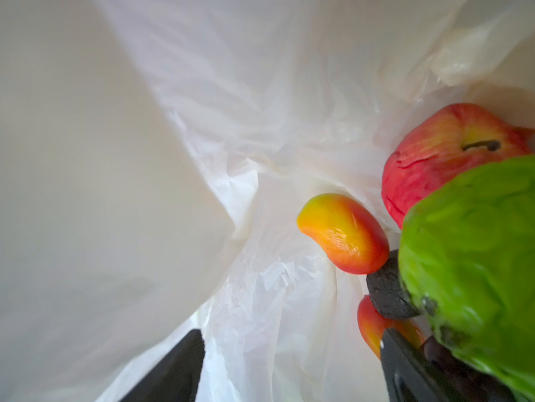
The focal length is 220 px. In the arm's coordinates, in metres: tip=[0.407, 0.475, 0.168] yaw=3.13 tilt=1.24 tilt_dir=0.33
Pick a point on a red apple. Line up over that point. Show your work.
Red apple: pixel (439, 153)
Where the gripper would land: (446, 274)
Offset right in the picture ≈ -0.042 m
Offset up in the picture ≈ 0.039 m
Picture right, in the arm's axes = (cos(yaw), sin(yaw)) = (cos(3.13), sin(3.13)) = (-1.000, 0.012)
Picture up, in the arm's axes = (-sin(yaw), cos(yaw)) = (-0.012, -1.000)
Move = offset right × picture right + offset up × picture up = -0.042 × (-1.000, 0.012) + 0.039 × (-0.012, -1.000) = (0.042, -0.040) m
Goal = tip + move = (0.407, 0.475) + (0.042, -0.040) = (0.449, 0.435) m
Distance to move = √(0.042² + (-0.040)²) = 0.058 m
Lined up before moving (within 0.02 m)? 0.058 ≥ 0.02, so no
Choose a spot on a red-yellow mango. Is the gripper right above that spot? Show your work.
Red-yellow mango: pixel (342, 233)
Where the gripper would land: (446, 274)
Offset right in the picture ≈ -0.072 m
Offset up in the picture ≈ -0.046 m (measured parallel to the ground, though from here the point appears above the landing spot)
Picture right, in the arm's axes = (cos(yaw), sin(yaw)) = (cos(3.13), sin(3.13)) = (-1.000, 0.012)
Picture up, in the arm's axes = (-sin(yaw), cos(yaw)) = (-0.012, -1.000)
Move = offset right × picture right + offset up × picture up = -0.072 × (-1.000, 0.012) + (-0.046) × (-0.012, -1.000) = (0.073, 0.045) m
Goal = tip + move = (0.407, 0.475) + (0.073, 0.045) = (0.480, 0.520) m
Distance to move = √(0.073² + 0.045²) = 0.086 m
Lined up (within 0.02 m)? 0.086 ≥ 0.02, so no
